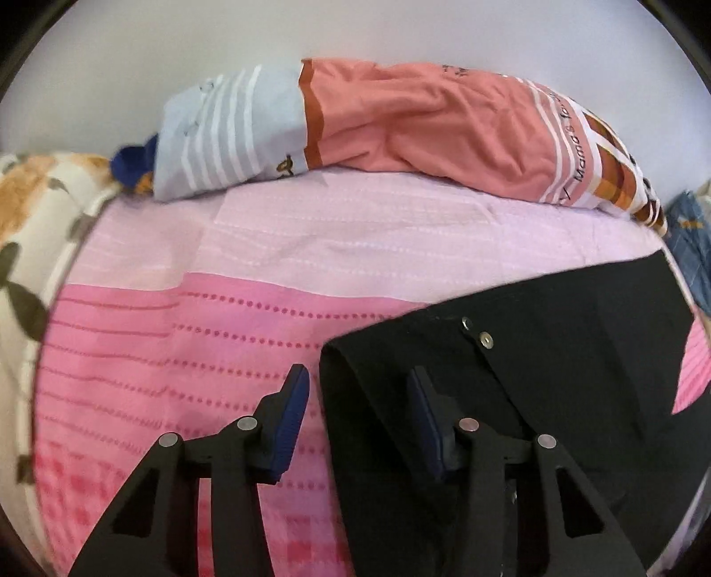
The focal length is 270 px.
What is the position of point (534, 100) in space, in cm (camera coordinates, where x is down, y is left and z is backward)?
(-23.8, -21.3, -20.7)

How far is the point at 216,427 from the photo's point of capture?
12.1cm

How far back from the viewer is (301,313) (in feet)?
0.532

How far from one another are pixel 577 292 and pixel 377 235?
0.640 ft

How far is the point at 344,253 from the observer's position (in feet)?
0.649

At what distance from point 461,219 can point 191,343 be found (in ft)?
0.774

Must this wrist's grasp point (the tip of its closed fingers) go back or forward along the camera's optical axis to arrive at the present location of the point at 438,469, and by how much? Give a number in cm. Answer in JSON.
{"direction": "back", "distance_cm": 6.7}

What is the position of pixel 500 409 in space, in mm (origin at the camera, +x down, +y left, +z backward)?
(61, -80, -128)

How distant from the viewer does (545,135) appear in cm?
20.7

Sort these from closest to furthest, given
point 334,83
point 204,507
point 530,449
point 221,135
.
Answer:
1. point 530,449
2. point 204,507
3. point 221,135
4. point 334,83

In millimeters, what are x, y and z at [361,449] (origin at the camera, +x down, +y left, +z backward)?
(76, -3, -124)

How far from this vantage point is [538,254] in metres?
0.218

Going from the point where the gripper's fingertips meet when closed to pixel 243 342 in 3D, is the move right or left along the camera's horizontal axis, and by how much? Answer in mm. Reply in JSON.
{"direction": "left", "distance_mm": 63}

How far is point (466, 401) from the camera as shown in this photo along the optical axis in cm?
12.8

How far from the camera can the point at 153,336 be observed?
146 mm

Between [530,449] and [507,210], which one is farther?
[507,210]

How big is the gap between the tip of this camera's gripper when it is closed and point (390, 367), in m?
0.019

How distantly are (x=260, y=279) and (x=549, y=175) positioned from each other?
306 millimetres

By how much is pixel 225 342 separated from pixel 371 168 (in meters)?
0.209

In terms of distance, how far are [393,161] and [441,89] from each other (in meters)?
0.095

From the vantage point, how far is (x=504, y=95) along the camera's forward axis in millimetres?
206

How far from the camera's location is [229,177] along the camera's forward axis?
0.202m

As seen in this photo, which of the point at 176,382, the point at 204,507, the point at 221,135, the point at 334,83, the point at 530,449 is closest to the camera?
the point at 530,449

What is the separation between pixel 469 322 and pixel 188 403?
0.576ft

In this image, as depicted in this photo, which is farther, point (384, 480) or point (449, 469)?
point (384, 480)

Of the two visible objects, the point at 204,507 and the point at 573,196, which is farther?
the point at 573,196

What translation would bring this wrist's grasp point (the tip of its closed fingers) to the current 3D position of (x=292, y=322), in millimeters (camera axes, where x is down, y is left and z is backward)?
(-21, 37, -27)
